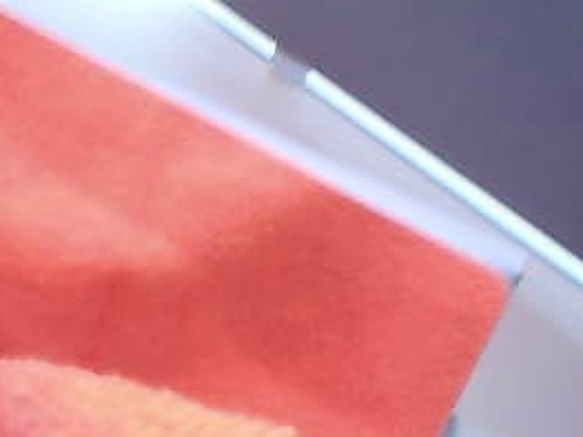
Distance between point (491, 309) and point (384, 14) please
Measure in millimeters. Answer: Approximately 334 millimeters.
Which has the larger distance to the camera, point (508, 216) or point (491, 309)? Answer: Point (508, 216).
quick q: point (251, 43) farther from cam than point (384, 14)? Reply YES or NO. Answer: YES.
